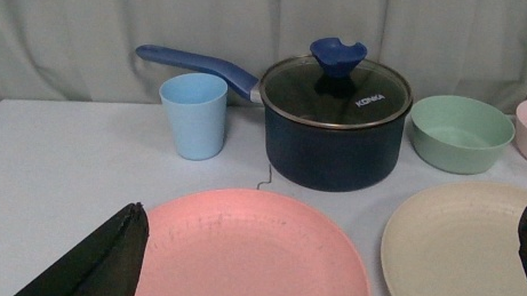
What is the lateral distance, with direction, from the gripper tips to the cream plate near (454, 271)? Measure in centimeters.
right 14.4
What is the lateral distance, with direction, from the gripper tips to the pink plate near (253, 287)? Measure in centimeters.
left 3.3
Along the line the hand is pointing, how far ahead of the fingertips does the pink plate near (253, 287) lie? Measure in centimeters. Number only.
18.4
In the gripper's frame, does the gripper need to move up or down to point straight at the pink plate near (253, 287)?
down
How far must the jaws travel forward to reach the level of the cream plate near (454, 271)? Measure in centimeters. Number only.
19.9
